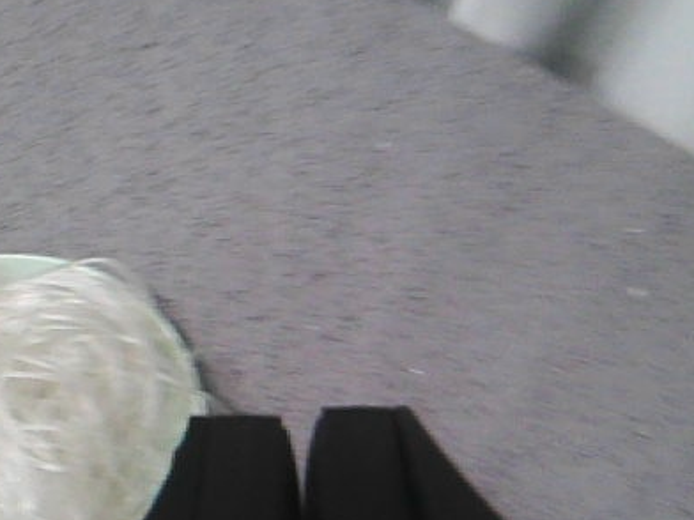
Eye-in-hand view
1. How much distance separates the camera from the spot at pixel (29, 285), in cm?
39.2 centimeters
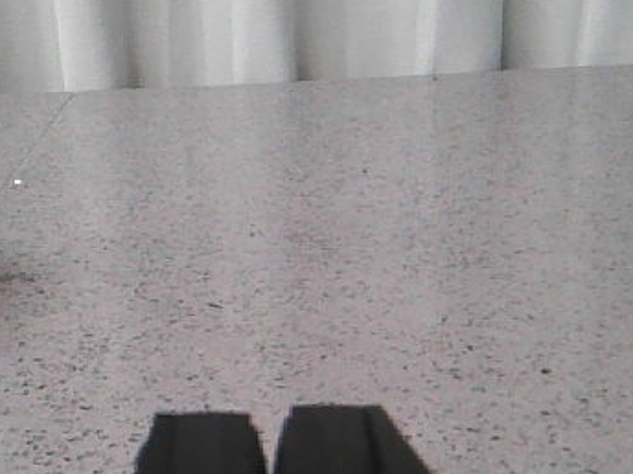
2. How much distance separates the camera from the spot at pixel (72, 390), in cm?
30.3 centimeters
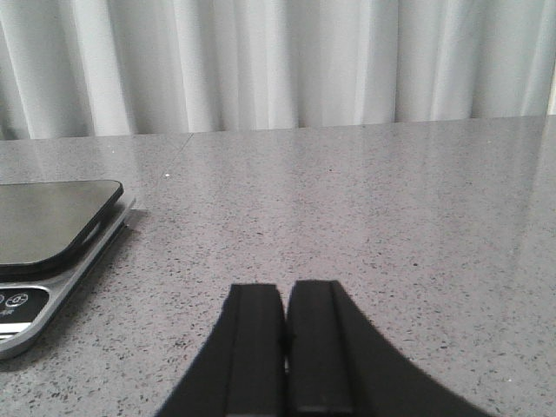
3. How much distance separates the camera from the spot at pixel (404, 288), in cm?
28.0 centimeters
